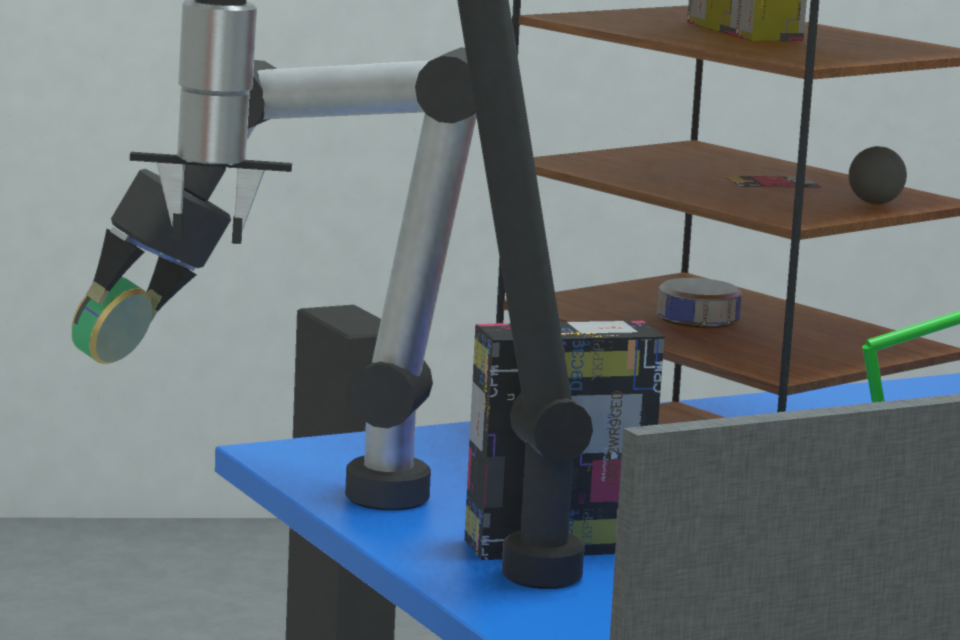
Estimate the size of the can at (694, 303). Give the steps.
Real size ≈ 8.3 cm
Opposite edges: (658, 303), (740, 303)
Apparent size = 740 − 658 = 82 px
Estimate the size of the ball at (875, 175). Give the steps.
Real size ≈ 5.6 cm
Opposite edges: (848, 175), (906, 175)
Apparent size = 906 − 848 = 58 px
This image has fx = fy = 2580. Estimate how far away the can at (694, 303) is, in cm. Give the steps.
Distance = focal length × real size ÷ apparent size = 2580 × 8.3 ÷ 82 = 261.1 cm
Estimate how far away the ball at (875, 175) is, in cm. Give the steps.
Distance = focal length × real size ÷ apparent size = 2580 × 5.6 ÷ 58 = 249.1 cm
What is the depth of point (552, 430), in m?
2.276
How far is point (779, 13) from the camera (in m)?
2.532
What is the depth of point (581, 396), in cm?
236.5
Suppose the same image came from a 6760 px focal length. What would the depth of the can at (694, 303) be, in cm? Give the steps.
Distance = focal length × real size ÷ apparent size = 6760 × 8.3 ÷ 82 = 684.2 cm
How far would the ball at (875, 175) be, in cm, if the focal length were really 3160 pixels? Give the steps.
Distance = focal length × real size ÷ apparent size = 3160 × 5.6 ÷ 58 = 305.1 cm
